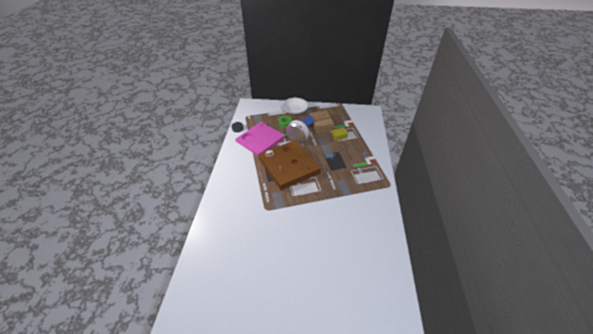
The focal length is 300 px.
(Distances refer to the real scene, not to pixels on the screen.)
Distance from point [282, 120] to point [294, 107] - 4.4 inches
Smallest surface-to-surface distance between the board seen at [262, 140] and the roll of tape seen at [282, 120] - 1.7 inches
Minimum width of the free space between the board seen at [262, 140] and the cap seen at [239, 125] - 1.2 inches
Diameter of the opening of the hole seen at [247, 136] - 1.8 inches
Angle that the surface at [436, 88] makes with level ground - 90 deg
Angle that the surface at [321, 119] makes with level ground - 0 deg
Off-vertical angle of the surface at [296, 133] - 1 deg
